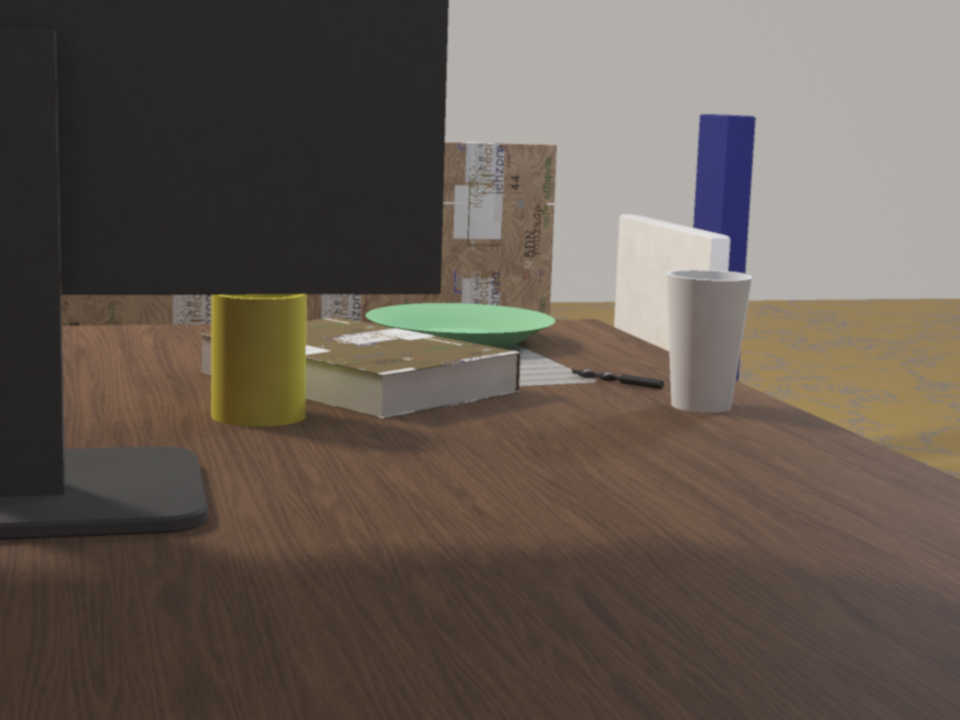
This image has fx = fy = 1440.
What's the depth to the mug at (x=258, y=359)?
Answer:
Its depth is about 1.078 meters.
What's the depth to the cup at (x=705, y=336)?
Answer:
Its depth is about 1.170 meters.
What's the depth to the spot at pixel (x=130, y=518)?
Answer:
Its depth is about 0.815 meters.
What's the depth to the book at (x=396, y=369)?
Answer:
Its depth is about 1.141 meters.
